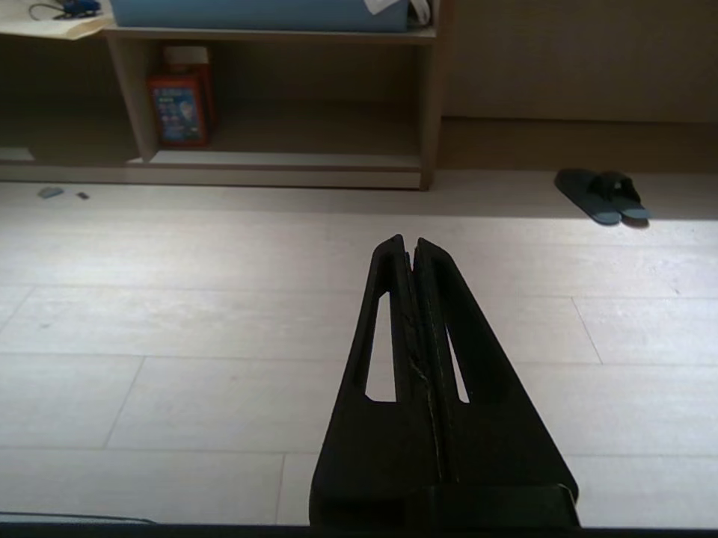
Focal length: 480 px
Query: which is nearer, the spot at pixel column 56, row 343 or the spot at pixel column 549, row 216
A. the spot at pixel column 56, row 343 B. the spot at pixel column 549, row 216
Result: A
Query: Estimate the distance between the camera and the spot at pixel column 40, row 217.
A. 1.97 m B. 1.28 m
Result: B
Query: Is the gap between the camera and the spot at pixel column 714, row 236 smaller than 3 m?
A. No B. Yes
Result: B
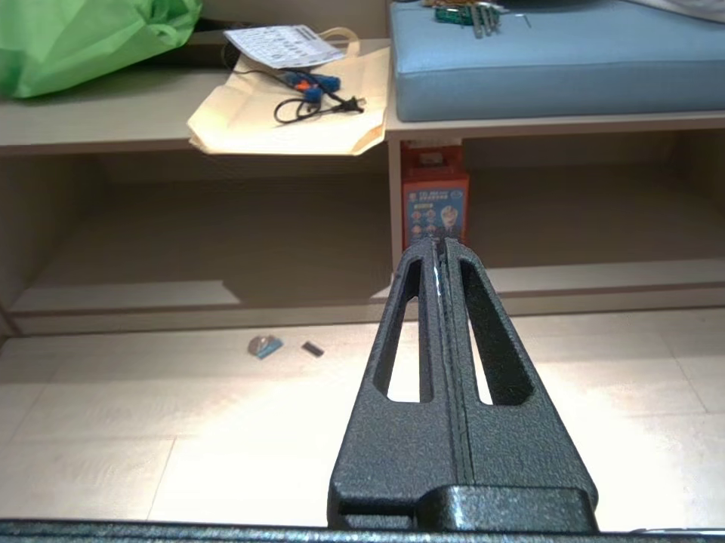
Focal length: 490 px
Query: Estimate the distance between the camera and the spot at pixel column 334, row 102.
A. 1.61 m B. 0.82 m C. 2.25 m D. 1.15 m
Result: B
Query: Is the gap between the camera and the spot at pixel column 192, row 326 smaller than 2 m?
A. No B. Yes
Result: B
